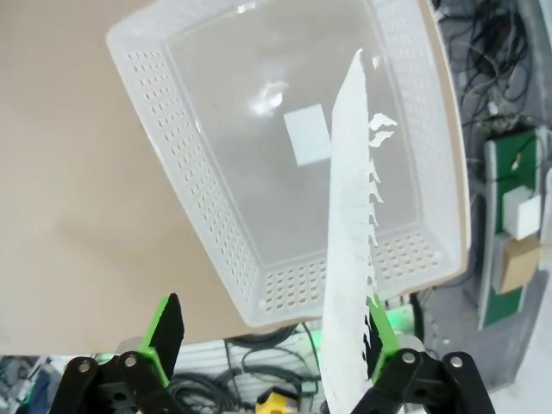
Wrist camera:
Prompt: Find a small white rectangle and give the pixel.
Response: [306, 134]

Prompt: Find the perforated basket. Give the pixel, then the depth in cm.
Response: [216, 216], 27.6 cm

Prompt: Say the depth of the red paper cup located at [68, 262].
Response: I don't see a red paper cup.

